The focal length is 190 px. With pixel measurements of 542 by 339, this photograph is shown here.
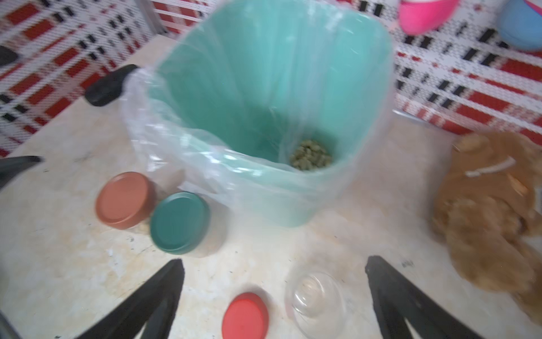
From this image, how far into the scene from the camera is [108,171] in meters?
0.45

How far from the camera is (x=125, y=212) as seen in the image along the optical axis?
28.1 centimetres

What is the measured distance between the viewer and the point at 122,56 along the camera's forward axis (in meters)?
0.67

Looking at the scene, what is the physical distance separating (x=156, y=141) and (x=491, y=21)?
533 millimetres

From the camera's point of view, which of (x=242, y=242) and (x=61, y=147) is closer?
(x=242, y=242)

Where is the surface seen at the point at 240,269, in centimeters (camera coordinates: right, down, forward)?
(-5.9, 17.1, 34.0)

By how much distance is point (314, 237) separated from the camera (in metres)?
0.36

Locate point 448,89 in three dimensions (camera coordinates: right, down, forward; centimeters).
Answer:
(39.2, -16.0, 42.3)

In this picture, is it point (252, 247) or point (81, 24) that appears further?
point (81, 24)

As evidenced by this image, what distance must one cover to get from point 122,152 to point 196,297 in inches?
14.61

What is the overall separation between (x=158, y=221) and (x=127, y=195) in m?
0.07

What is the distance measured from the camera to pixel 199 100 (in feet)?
0.80

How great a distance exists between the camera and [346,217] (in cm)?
36.9

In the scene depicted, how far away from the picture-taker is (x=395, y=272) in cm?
8.1

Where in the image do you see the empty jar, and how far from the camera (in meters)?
(318, 302), 0.313 meters

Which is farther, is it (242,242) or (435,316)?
(242,242)

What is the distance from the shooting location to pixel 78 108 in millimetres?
546

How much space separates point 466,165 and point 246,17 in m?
0.40
